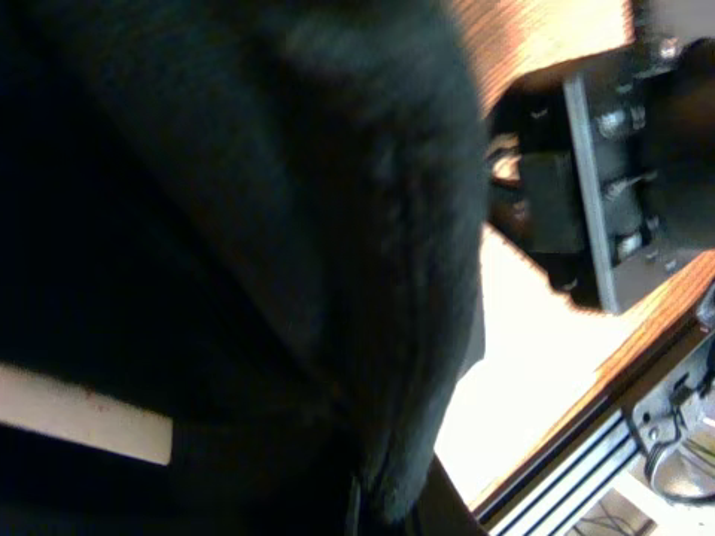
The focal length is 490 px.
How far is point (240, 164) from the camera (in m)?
0.172
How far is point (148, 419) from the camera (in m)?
0.193
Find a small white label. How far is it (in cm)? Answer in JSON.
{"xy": [29, 401], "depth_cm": 18.0}
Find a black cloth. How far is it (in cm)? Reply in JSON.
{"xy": [194, 185], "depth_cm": 17.4}
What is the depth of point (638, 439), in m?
0.349
